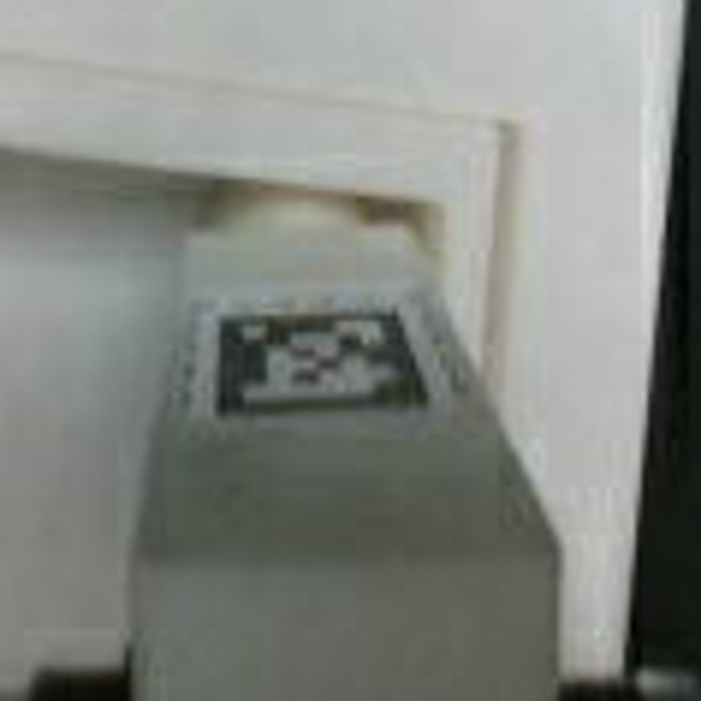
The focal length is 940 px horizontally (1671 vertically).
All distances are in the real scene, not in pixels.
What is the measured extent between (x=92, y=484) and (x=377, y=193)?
63 mm

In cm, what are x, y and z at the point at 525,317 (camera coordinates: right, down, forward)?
(2.3, -0.3, 12.9)

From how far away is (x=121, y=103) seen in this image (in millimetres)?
122

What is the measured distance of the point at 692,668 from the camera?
17.5 centimetres

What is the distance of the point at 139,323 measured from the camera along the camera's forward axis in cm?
15.4

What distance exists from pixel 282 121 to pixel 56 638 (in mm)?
74

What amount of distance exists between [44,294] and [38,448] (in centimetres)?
1.5

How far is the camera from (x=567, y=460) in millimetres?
132

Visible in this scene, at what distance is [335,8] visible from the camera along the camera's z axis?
0.394 feet

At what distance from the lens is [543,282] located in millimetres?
128

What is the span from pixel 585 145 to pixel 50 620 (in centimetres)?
10.0

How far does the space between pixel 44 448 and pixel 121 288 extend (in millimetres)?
21

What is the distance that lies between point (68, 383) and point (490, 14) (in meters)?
0.078

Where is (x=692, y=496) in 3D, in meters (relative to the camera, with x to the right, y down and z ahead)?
(0.058, 0.014, 0.169)

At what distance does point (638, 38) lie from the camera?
0.407 feet

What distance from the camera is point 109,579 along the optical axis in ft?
0.529

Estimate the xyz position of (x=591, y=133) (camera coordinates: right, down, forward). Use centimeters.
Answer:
(3.1, -1.6, 12.5)

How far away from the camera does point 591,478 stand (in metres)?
0.133
